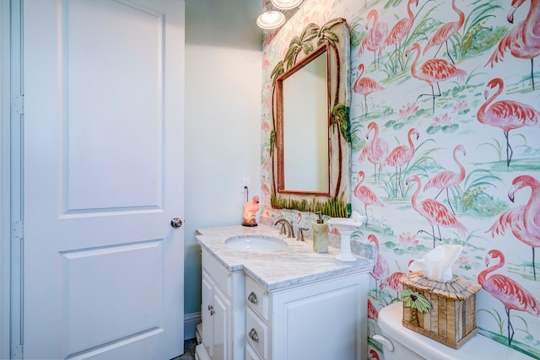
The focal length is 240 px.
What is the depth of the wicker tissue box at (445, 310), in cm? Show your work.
Opposite edges: (402, 310), (476, 310)
True size: about 20.7 cm
Size in the image = 476 - 402 = 74 px
Distance = focal length * true size / size in the image = 240 * 20.7 / 74 = 67.1 cm
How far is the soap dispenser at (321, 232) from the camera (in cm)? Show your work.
Opposite edges: (320, 211), (320, 253)
True size: about 19.9 cm
Size in the image = 253 - 211 = 42 px
Distance = focal length * true size / size in the image = 240 * 19.9 / 42 = 113.7 cm
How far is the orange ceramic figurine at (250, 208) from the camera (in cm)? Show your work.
Opposite edges: (254, 195), (252, 226)
True size: about 23.1 cm
Size in the image = sqrt((254 - 252)^2 + (226 - 195)^2) = 31 px
Distance = focal length * true size / size in the image = 240 * 23.1 / 31 = 178.8 cm
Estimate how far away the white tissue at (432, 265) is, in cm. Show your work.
Opposite edges: (409, 270), (462, 247)
True size: about 17.3 cm
Size in the image = sqrt((462 - 409)^2 + (270 - 247)^2) = 58 px
Distance = focal length * true size / size in the image = 240 * 17.3 / 58 = 71.6 cm
